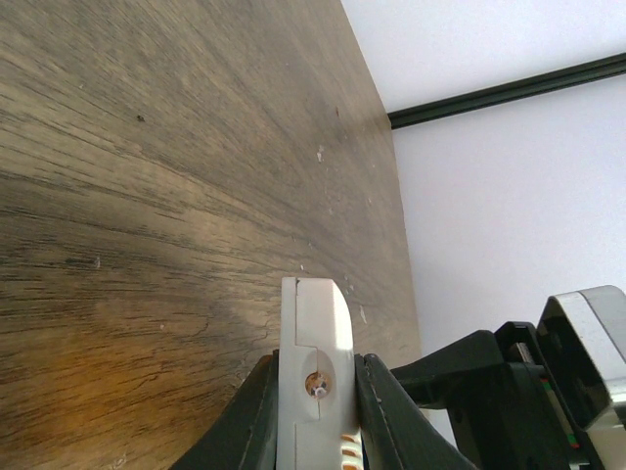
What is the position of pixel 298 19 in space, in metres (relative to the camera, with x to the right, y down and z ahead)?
(-0.015, -0.176, 0.306)

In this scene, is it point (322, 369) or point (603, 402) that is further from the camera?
point (603, 402)

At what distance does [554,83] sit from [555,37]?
0.394 ft

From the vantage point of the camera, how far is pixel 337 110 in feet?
1.272

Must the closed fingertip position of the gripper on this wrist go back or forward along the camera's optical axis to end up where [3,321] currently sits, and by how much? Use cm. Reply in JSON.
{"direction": "back", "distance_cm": 1.9}

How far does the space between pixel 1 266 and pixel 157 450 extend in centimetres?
6.5

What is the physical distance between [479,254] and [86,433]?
2.485 ft

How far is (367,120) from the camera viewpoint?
543 millimetres

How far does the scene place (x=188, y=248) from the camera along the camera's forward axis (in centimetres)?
13.4

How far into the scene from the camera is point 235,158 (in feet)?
0.577

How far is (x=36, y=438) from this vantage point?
3.10 inches

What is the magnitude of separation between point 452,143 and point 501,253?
253 mm

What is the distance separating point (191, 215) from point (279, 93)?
13.3 centimetres

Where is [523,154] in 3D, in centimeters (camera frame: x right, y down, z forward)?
(41.3, -16.8, 75.9)

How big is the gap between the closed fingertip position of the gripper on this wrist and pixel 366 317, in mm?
274

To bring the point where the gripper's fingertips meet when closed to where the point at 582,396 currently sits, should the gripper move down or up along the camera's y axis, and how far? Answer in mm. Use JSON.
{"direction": "down", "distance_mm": 25}

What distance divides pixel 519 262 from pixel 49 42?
776 millimetres

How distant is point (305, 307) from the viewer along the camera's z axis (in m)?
0.088

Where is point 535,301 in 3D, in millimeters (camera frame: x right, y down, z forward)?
(401, 115, 698)

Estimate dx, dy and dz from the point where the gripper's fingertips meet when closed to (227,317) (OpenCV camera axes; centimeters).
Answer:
(-3.6, -0.4, 5.5)

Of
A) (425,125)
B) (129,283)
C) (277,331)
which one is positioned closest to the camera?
(129,283)

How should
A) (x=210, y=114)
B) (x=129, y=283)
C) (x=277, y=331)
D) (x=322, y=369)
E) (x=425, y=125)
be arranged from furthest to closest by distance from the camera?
1. (x=425, y=125)
2. (x=277, y=331)
3. (x=210, y=114)
4. (x=129, y=283)
5. (x=322, y=369)

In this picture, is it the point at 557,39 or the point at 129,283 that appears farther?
the point at 557,39

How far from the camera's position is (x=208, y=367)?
135mm

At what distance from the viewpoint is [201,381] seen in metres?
0.130

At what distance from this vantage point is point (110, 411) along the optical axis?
3.76 inches

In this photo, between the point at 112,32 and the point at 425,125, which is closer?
the point at 112,32
